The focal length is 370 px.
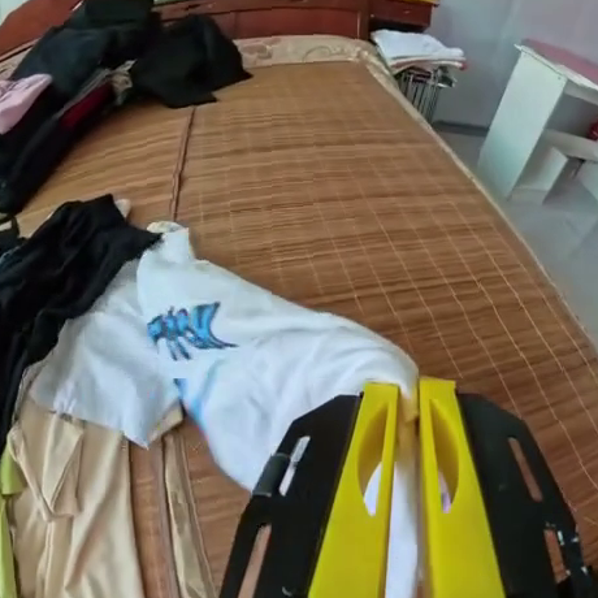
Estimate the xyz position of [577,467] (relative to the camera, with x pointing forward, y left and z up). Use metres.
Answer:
(0.447, -0.467, -0.271)

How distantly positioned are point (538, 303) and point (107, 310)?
873 millimetres

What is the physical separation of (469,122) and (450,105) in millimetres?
246

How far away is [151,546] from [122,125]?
1.417m

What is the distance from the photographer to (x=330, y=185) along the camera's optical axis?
0.964 meters

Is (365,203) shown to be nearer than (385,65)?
Yes

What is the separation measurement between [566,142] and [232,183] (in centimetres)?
237.1

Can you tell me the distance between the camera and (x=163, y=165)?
1059 mm

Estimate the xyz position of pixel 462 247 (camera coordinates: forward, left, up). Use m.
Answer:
(0.806, -0.371, 0.134)

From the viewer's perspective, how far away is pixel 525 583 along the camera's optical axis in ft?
0.144

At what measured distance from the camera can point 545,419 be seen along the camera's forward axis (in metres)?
0.514

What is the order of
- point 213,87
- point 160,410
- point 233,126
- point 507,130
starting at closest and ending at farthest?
point 160,410, point 233,126, point 213,87, point 507,130

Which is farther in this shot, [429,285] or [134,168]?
[134,168]

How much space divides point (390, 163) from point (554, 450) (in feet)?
2.927

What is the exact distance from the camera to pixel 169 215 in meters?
0.893

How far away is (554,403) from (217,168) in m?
1.019

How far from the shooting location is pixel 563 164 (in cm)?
184.2

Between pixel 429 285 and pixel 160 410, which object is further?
pixel 429 285

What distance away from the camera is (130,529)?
441mm

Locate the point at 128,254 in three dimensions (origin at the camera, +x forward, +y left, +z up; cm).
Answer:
(73.8, 35.0, 10.2)

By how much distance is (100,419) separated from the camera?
1.753 feet

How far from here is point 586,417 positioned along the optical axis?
507 millimetres

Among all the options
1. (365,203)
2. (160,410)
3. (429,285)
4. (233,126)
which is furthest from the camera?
(233,126)
